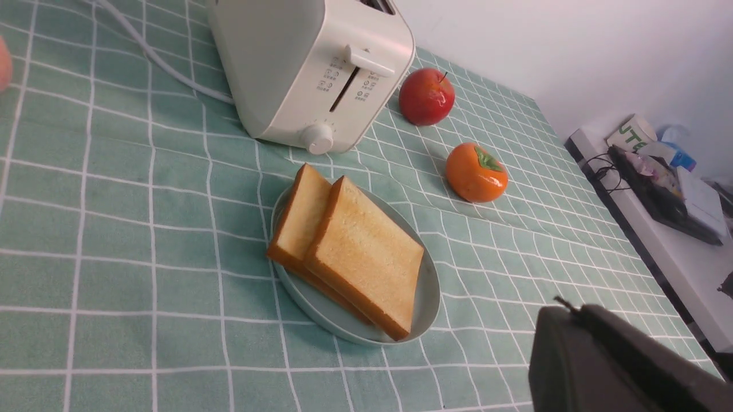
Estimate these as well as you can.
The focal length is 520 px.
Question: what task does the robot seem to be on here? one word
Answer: toasting

Question: Range to the surface at x=63, y=185?
Answer: Estimated at 36.6cm.

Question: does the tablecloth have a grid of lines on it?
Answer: Yes, it has a grid of thin pale and dark lines.

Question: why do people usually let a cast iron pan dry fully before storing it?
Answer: Leftover moisture can make it rust.

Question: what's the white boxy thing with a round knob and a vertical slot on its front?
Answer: a toaster

Question: Depth to the surface at x=645, y=300, please.
Answer: That's 93.4cm.

Question: Looking at this photo, what's the depth of the toast seen at x=349, y=252?
Answer: The camera is 44.2cm from the toast seen at x=349, y=252.

